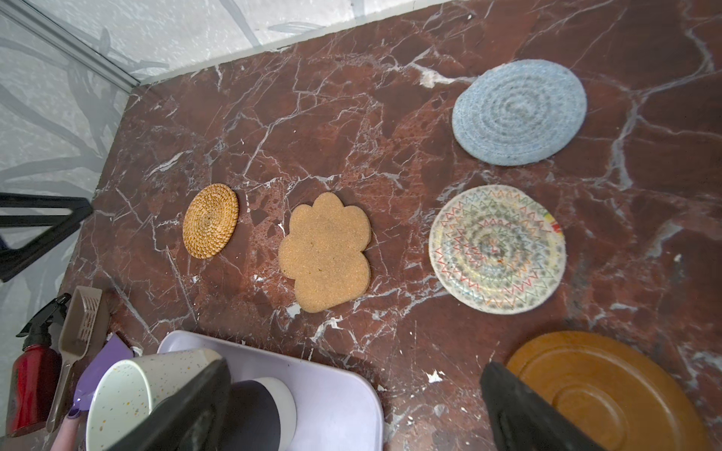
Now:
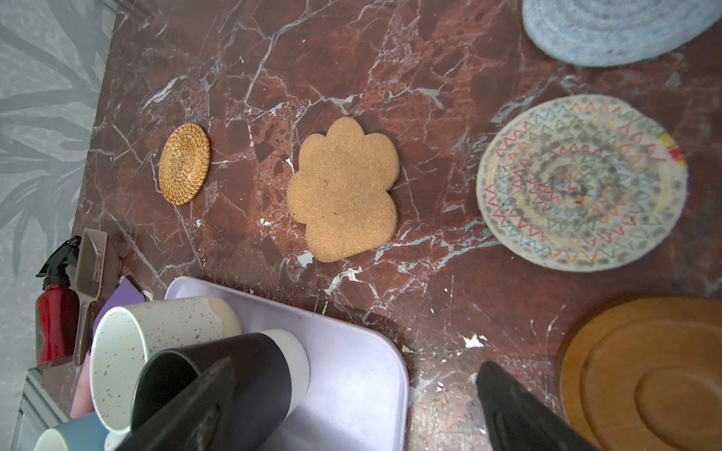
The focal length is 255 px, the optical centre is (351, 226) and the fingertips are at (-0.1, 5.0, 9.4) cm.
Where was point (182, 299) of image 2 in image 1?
[180, 352]
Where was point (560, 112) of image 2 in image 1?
[481, 196]
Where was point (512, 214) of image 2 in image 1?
[455, 270]
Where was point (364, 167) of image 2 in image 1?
[343, 232]
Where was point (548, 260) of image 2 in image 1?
[483, 305]
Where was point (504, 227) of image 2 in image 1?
[450, 280]
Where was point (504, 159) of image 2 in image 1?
[446, 229]
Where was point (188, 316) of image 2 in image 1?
[187, 367]
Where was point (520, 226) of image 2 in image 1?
[461, 280]
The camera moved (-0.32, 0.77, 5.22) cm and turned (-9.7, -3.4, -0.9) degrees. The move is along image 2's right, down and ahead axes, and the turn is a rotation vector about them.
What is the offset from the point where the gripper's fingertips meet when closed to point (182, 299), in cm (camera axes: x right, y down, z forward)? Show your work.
Same point in image 1: (180, 352)
Lens distortion: small
Corrected for the turn = (180, 352) rotated by (9.7, 3.4, 0.9) degrees = (209, 296)
Parallax in x = 209 - 182 = 27 px
Pixels from centre = 209 - 351 = -142 px
Depth = (focal length * move right - pixels from centre * move ahead) / parallax = (255 * (-0.32) - (-142) * 5.22) / 27 = (-81.6 - (-741.24)) / 27 = 659.64 / 27 = 24.4 cm
Right of the camera: about -16.1 cm
Down from the camera: about 6.5 cm
Offset = (right, down, depth) - fingertips = (-16.1, 6.5, 24.4) - (-0.1, 5.0, 9.4) = (-16.0, 1.5, 15.0) cm
Between the fingers? no
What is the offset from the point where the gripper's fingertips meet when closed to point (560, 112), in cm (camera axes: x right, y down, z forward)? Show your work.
Same point in image 1: (481, 196)
Lens distortion: small
Corrected for the turn = (481, 196) rotated by (9.7, 3.4, 0.9) degrees = (507, 151)
Parallax in x = 507 - 560 = -53 px
Pixels from centre = 507 - 351 = 156 px
Depth = (focal length * move right - pixels from centre * move ahead) / parallax = (255 * (-0.32) - 156 * 5.22) / (-53) = (-81.6 - 814.32) / (-53) = -895.92 / (-53) = 16.9 cm
Right of the camera: about 13.9 cm
Down from the camera: about -7.1 cm
Offset = (right, down, depth) - fingertips = (13.9, -7.1, 16.9) - (-0.1, 5.0, 9.4) = (14.0, -12.1, 7.5) cm
Between the fingers? no
